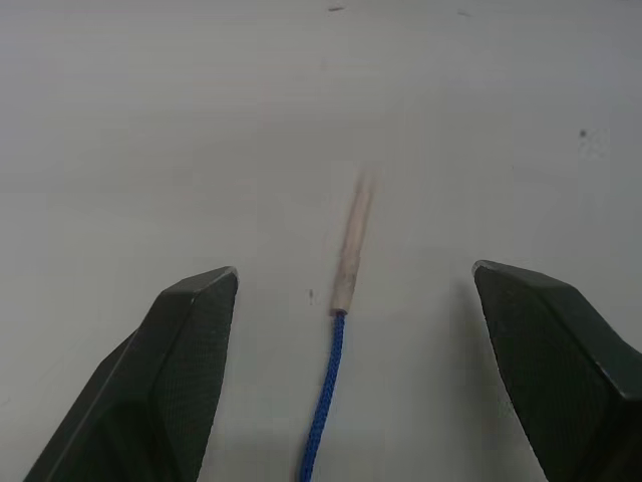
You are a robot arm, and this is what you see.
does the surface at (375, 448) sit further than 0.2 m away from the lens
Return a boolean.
false
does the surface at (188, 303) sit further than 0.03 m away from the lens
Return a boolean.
true
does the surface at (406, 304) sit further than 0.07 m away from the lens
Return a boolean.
true
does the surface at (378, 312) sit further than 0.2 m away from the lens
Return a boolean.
false
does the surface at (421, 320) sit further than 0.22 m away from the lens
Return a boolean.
false
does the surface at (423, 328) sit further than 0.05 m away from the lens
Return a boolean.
true
